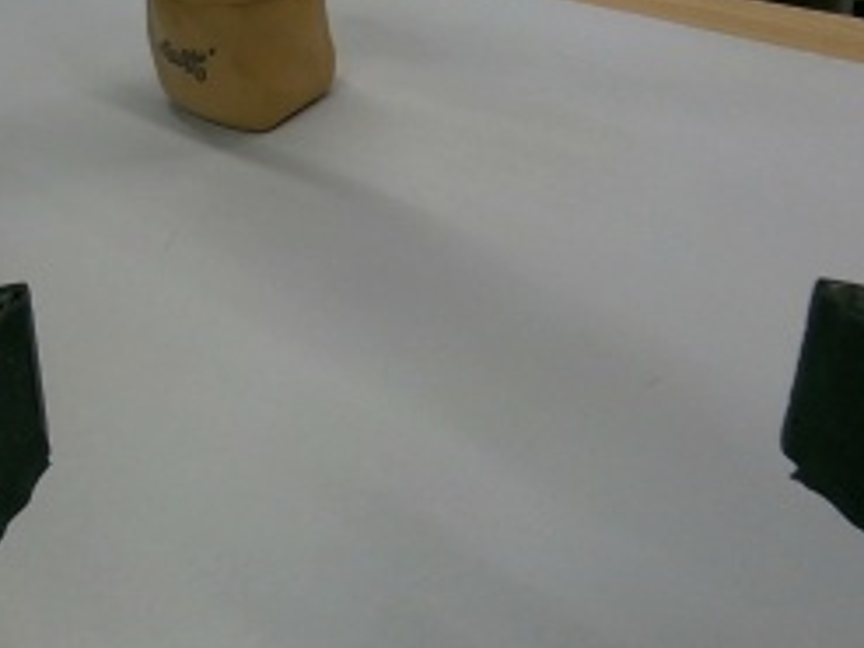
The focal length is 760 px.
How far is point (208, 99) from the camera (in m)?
0.325
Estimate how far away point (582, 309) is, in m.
0.233
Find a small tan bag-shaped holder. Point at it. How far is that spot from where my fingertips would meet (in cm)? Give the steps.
Where the fingertips would meet: at (404, 303), depth ≈ 11.2 cm
Small tan bag-shaped holder: at (236, 5), depth ≈ 29.7 cm
Forward = object depth - fingertip depth = 29.7 - 11.2 = 18.5 cm
Right of the fingertips ≈ -5.1 cm
Down from the fingertips ≈ -10.5 cm
Distance = √(forward² + right² + down²) = √(18.5² + (-5.1)² + (-10.5)²) = 21.9 cm
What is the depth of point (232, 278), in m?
0.260
